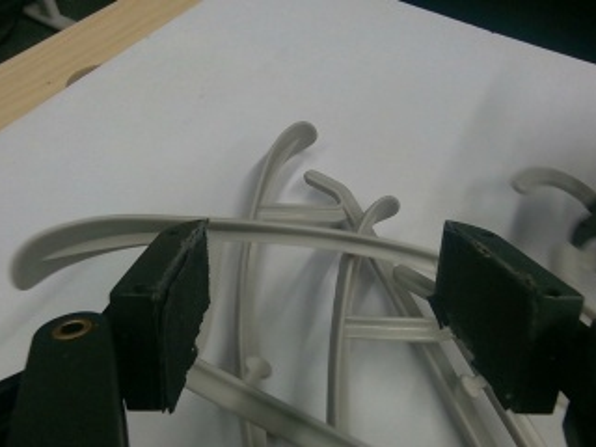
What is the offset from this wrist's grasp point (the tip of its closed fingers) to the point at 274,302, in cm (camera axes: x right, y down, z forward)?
(-1.9, 3.4, 10.0)

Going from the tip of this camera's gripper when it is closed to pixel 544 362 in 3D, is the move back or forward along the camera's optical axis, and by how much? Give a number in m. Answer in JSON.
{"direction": "back", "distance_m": 0.042}

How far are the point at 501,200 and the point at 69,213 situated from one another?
0.272m

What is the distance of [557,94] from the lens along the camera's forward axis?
33.9 cm

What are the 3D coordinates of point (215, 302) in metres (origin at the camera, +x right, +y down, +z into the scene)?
(-0.043, 0.041, 0.211)

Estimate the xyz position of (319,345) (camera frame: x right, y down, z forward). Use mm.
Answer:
(11, 61, 202)

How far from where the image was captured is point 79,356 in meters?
0.060

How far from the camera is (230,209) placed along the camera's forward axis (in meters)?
0.248

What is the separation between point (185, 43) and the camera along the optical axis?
346 mm

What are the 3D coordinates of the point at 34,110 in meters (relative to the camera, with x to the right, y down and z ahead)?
(-0.190, -0.081, 0.285)

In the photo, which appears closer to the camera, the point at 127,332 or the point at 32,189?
the point at 127,332

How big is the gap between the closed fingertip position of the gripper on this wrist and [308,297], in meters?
0.108

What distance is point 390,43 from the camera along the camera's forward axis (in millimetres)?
367

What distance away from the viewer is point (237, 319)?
0.203m

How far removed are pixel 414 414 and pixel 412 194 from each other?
0.442 feet

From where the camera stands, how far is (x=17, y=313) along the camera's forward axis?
199 mm

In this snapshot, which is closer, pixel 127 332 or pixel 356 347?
pixel 127 332

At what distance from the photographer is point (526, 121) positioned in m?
0.316

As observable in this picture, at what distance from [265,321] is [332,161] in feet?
0.406

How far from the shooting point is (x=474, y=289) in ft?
0.288

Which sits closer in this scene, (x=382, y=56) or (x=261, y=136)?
(x=261, y=136)

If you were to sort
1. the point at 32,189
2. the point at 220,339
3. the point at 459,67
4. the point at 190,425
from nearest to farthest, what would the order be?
the point at 190,425 < the point at 220,339 < the point at 32,189 < the point at 459,67

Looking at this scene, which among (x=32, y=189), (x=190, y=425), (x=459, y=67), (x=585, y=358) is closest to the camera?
(x=585, y=358)

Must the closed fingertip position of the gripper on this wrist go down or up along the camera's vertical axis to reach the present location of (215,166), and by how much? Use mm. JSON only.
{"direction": "up", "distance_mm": 45}

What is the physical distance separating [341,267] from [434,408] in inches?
3.13

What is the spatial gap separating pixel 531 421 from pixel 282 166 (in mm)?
194

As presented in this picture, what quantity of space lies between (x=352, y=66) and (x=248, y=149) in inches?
5.22
